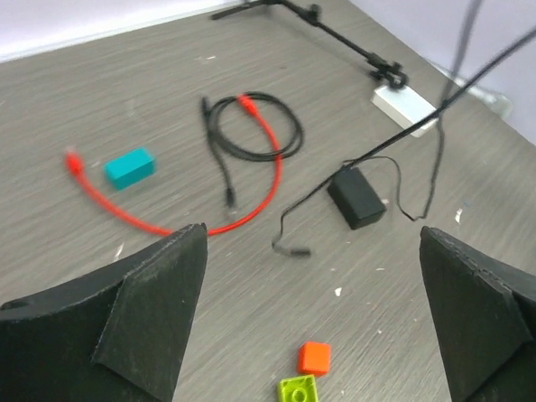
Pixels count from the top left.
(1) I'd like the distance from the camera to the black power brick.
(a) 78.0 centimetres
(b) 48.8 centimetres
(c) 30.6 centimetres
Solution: b
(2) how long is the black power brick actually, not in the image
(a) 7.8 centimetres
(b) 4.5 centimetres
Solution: a
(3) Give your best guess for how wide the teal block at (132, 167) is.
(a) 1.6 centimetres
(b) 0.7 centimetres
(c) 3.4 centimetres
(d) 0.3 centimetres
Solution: c
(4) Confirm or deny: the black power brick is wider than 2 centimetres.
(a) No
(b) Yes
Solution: b
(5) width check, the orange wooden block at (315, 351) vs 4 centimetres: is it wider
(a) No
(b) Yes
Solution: a
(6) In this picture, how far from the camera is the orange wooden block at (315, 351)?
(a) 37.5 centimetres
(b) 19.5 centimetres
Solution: a
